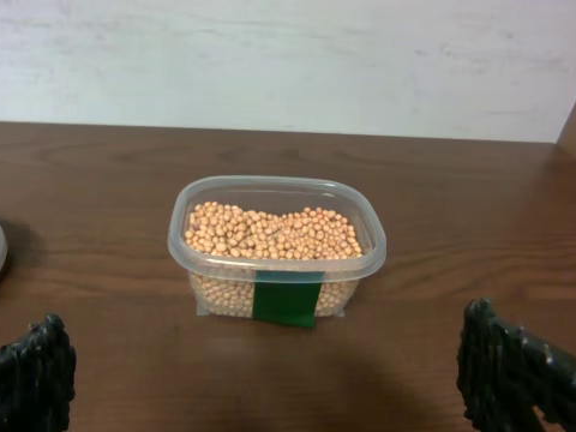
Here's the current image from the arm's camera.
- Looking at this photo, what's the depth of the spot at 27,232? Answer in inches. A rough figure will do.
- 14 inches
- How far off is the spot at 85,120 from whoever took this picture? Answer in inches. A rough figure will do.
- 22 inches
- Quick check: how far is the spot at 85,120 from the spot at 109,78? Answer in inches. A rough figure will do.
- 3 inches
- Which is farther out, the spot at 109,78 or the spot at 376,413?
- The spot at 109,78
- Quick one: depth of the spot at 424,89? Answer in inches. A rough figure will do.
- 24 inches
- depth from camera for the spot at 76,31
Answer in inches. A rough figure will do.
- 20 inches
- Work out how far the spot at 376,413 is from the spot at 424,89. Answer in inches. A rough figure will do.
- 20 inches
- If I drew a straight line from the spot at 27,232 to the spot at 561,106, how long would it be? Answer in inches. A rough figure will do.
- 31 inches
